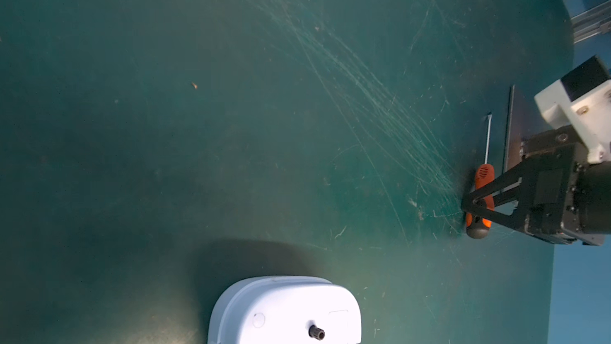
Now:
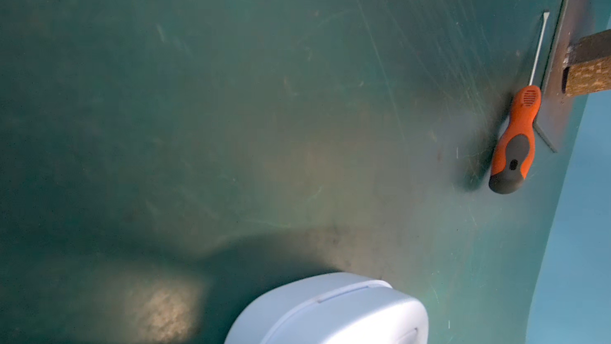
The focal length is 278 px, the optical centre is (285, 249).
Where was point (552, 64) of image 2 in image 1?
[509, 154]
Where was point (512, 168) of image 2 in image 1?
[477, 221]
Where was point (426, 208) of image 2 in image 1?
[414, 248]
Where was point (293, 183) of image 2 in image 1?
[328, 226]
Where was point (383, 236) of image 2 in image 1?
[383, 262]
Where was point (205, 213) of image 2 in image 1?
[288, 238]
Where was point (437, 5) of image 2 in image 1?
[405, 134]
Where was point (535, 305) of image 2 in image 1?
out of view
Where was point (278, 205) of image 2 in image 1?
[321, 237]
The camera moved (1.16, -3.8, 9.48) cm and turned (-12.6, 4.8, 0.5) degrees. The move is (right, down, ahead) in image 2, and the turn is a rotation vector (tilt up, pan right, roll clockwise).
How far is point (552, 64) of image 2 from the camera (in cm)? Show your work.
In image 1: (509, 154)
Lens distortion: small, but non-square pixels can throw off triangulation
Estimated depth: about 26.8 cm
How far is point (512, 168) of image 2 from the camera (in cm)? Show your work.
In image 1: (477, 221)
Lens distortion: small
Without the rotation = (477, 221) rotated by (12.6, -4.8, -0.5) degrees = (452, 158)
Disparity in x = 452 - 512 = -60 px
Pixels from centre = 452 - 285 = 167 px
Depth = (focal length * move right - pixels from centre * move ahead) / disparity = (278 * 1.16 - 167 * 9.48) / (-60) = (322.48 - 1583.16) / (-60) = -1260.68 / (-60) = 21.0 cm
